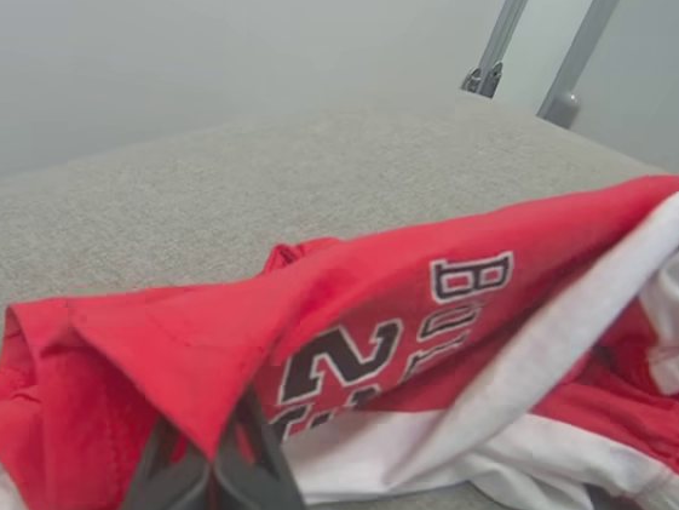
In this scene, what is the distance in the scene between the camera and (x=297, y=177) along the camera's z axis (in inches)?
13.90

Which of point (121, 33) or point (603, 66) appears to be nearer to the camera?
point (121, 33)

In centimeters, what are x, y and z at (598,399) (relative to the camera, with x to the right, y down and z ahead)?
(7.2, 4.1, 17.8)

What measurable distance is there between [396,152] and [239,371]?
34.1cm

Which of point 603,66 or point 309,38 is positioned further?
point 603,66

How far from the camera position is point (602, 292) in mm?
158

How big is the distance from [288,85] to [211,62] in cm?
13.2

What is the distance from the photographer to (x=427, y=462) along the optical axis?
0.163 m

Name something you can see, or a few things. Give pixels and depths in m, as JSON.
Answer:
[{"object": "garment", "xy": [406, 366], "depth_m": 0.148}]

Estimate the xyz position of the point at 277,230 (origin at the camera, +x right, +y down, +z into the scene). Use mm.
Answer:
(-30, -12, 295)

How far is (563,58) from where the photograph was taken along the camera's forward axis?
1028 millimetres

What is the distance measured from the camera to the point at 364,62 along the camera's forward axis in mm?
877

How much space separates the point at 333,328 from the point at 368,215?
0.701ft

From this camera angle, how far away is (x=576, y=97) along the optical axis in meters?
1.009

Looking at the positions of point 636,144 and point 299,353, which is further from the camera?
point 636,144

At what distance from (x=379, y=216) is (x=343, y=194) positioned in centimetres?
2.7

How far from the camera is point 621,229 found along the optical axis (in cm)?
16.6

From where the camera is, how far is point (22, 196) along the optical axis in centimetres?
27.9
